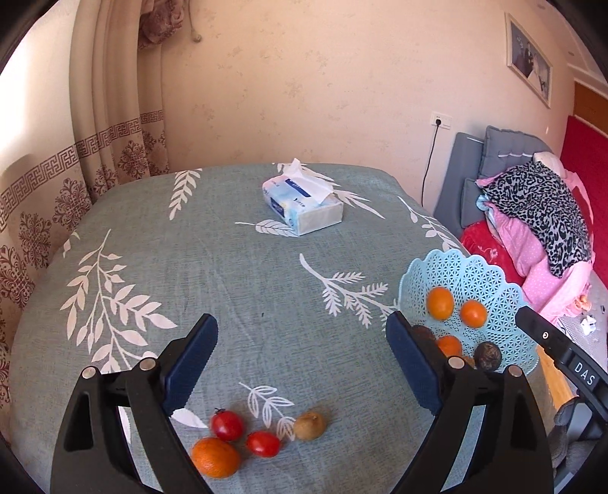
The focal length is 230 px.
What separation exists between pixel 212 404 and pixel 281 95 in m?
1.133

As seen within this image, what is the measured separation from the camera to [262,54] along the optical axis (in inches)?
29.88

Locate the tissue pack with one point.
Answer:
[301, 203]

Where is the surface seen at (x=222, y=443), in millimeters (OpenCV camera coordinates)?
(-63, 154, 132)

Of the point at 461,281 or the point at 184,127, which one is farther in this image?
the point at 184,127

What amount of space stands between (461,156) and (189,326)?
1.648 m

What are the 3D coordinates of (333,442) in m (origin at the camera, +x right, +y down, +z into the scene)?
(0.028, 0.170, 0.155)

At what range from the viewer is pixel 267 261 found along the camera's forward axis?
1.052 ft

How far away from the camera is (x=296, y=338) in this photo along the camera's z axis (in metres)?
0.239

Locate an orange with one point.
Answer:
(215, 457)

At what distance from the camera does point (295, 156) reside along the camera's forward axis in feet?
3.653

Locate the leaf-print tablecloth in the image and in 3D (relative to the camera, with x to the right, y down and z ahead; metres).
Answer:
[227,274], at (-0.097, 0.031, 0.297)

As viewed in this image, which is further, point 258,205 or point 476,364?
point 258,205

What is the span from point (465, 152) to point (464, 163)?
7.1 centimetres

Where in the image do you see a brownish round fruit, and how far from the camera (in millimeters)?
(310, 426), 151 millimeters

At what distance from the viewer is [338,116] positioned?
1019 mm

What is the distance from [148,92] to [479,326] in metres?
1.269

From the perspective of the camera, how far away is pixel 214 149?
1.001m

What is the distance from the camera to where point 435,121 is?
1.093 meters

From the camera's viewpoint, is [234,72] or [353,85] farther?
[353,85]

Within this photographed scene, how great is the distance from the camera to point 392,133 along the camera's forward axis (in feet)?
3.656
